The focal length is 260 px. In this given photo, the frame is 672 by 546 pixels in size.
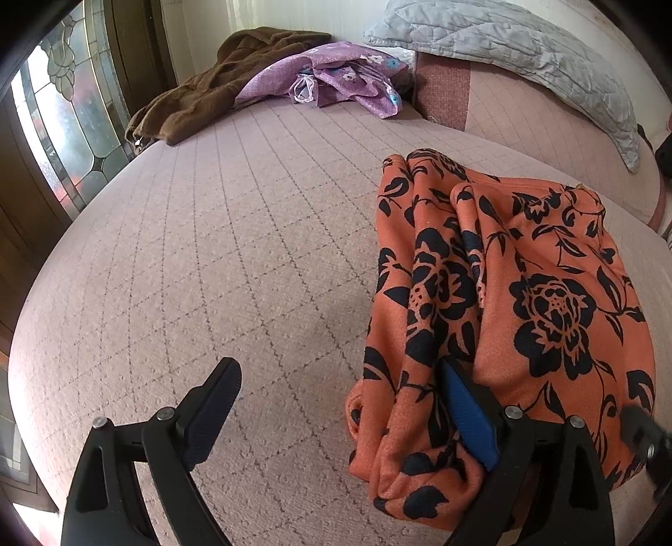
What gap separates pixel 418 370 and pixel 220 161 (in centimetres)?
30.7

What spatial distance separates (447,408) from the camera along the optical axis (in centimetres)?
8.2

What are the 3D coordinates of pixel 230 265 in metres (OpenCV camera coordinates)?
(-0.073, -0.016, 0.167)

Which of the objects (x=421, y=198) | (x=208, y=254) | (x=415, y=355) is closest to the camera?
(x=415, y=355)

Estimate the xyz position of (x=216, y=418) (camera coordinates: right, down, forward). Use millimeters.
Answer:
(-43, 48, 78)

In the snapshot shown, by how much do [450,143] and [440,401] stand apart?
34.7cm

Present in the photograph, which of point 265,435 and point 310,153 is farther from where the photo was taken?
point 310,153

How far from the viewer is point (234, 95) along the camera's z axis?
32.6cm

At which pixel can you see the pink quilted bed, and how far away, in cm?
(209, 251), 17.6 cm

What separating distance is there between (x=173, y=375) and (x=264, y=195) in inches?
6.46

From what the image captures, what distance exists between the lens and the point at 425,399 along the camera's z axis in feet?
0.25

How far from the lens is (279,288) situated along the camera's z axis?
0.512 ft

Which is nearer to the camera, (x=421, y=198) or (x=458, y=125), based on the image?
(x=421, y=198)

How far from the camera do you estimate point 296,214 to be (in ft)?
0.64

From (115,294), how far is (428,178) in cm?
25.9

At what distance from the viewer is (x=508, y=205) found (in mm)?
149

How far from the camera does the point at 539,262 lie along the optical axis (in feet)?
0.39

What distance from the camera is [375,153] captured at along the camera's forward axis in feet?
0.84
